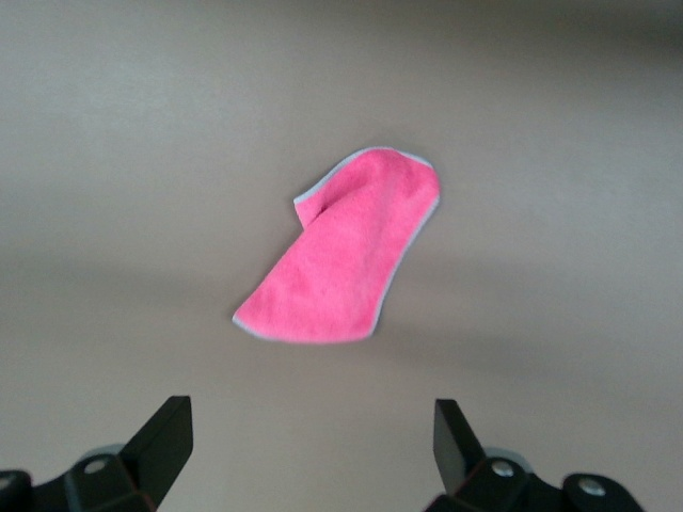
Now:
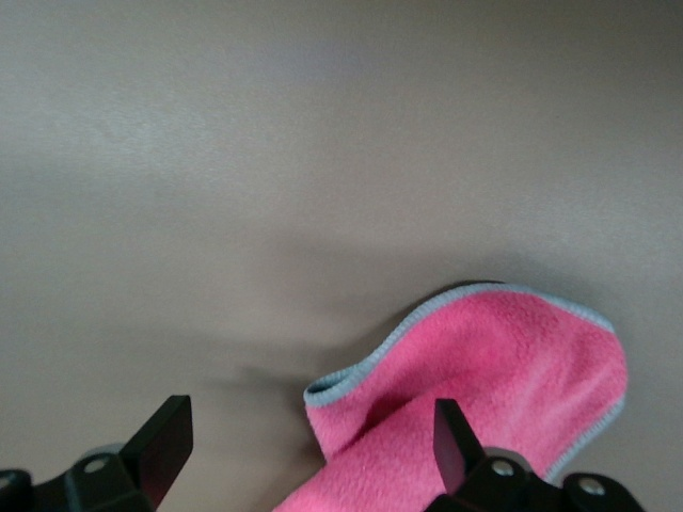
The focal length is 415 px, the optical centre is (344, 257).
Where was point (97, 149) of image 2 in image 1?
[197, 91]
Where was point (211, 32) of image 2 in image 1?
[245, 35]
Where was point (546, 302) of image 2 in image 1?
[400, 154]
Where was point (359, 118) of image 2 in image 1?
[312, 72]
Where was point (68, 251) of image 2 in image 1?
[185, 138]
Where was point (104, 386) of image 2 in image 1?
[203, 201]
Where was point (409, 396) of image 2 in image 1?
[340, 196]
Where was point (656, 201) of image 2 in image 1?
[449, 105]
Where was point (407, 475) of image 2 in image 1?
[338, 226]
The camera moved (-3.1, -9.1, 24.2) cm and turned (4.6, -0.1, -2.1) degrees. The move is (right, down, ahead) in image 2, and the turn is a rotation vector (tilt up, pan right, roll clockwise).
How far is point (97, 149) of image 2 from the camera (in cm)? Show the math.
Same point in image 1: (197, 91)
Lens distortion: small
Corrected for the turn = (197, 91) rotated by (-4.6, 0.1, 2.1) degrees = (207, 124)
Shift in x = 207 - 97 = 110 px
Pixels from centre = 207 - 344 = -137 px
Depth = (focal length * move right - pixels from centre * move ahead) / shift = (415 * (-3.1) - (-137) * 24.2) / 110 = (-1286.5 - (-3315.4)) / 110 = 2028.9 / 110 = 18.4 cm
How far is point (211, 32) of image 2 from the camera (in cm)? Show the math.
Same point in image 1: (245, 35)
Lens distortion: small
Corrected for the turn = (245, 35) rotated by (-4.6, 0.1, 2.1) degrees = (257, 73)
Shift in x = 257 - 211 = 46 px
Pixels from centre = 257 - 344 = -87 px
Depth = (focal length * move right - pixels from centre * move ahead) / shift = (415 * (-3.1) - (-87) * 24.2) / 46 = (-1286.5 - (-2105.4)) / 46 = 818.9 / 46 = 17.8 cm
